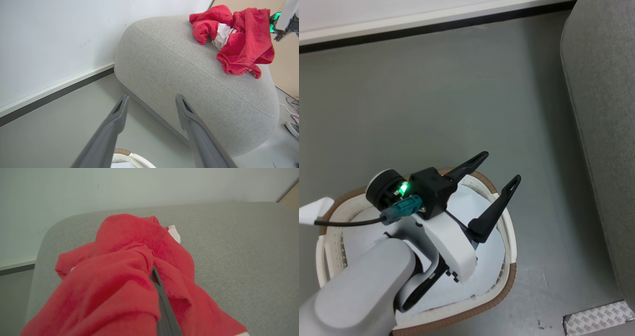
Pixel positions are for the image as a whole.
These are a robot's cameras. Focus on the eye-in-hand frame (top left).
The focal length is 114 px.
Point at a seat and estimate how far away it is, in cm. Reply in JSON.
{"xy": [187, 77], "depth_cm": 30.8}
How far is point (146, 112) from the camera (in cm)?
54.5
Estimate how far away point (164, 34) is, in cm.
34.9
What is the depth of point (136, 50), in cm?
36.3
